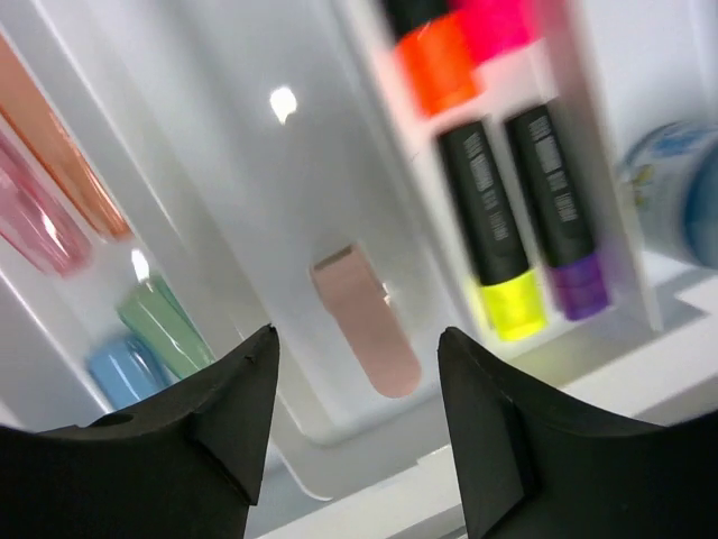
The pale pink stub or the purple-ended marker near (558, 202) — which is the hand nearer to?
The pale pink stub.

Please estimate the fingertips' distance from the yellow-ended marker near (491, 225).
Roughly 8.8 cm.

